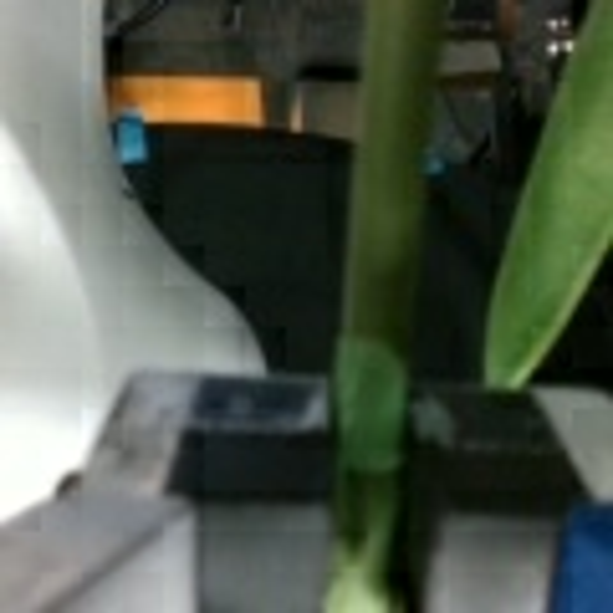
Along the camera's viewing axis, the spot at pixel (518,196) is 41.6 in out.
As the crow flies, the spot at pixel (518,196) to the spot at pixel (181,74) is 52.1 in.
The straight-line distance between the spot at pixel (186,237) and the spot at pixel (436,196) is 13.3 in.
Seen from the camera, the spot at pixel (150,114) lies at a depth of 83.4 in.
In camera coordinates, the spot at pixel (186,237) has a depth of 40.4 in.
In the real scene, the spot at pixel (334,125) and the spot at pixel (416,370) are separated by 53.2 in, point to point.
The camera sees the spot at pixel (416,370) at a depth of 37.2 in.
